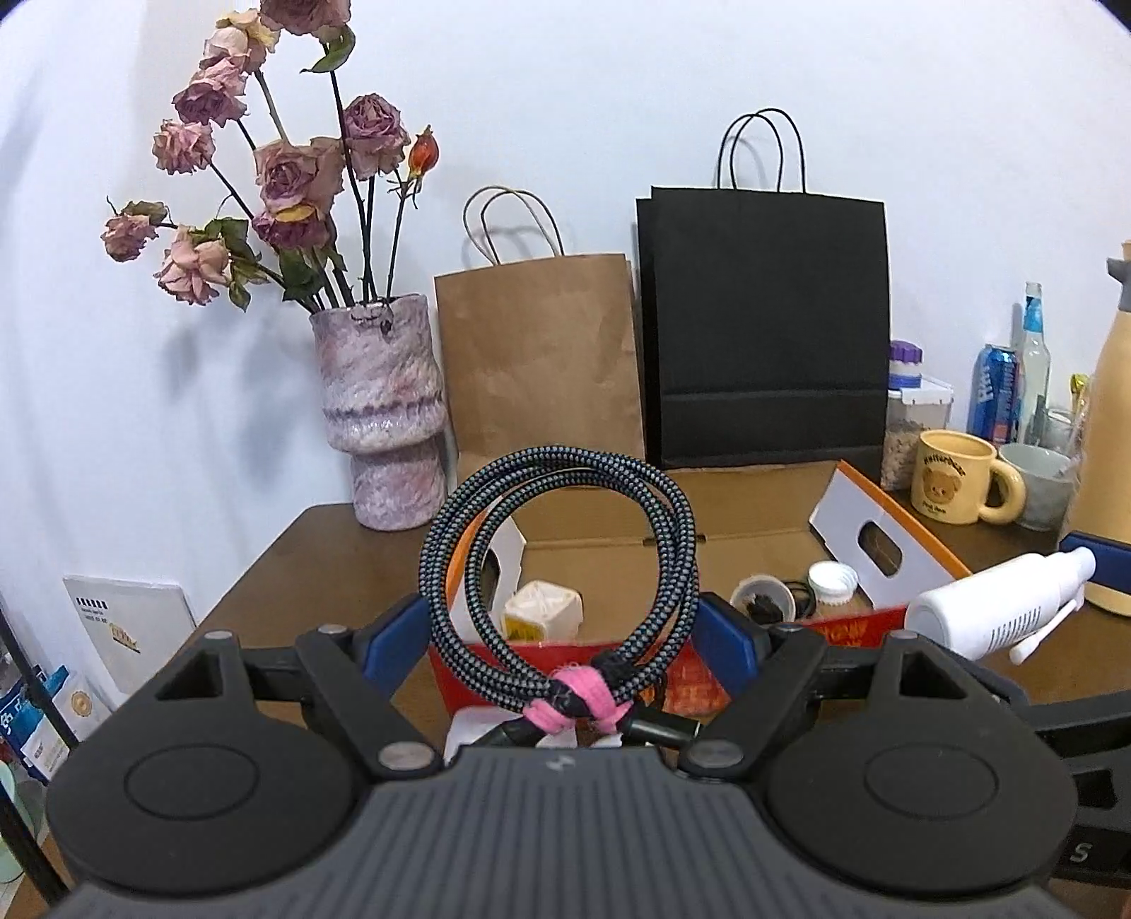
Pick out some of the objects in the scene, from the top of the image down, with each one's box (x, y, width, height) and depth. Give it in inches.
1. dried pink rose: [172, 58, 75, 69], 10.5 in
2. dried pink rose: [344, 94, 65, 86], 13.6 in
3. dried pink rose: [153, 120, 62, 55], 13.4 in
4. dried pink rose: [254, 137, 90, 82], 13.0 in
5. black paper bag: [638, 153, 251, 327], 18.7 in
6. brown paper bag: [435, 186, 208, 284], 21.3 in
7. dried pink rose: [252, 209, 79, 40], 15.0 in
8. dried pink rose: [154, 226, 76, 79], 13.9 in
9. marbled ceramic vase: [311, 295, 136, 236], 19.6 in
10. blue drink can: [968, 344, 51, 101], 22.0 in
11. yellow bear mug: [911, 430, 115, 95], 17.3 in
12. cardboard box: [514, 462, 455, 251], 19.0 in
13. white soap block: [503, 580, 79, 62], 13.7 in

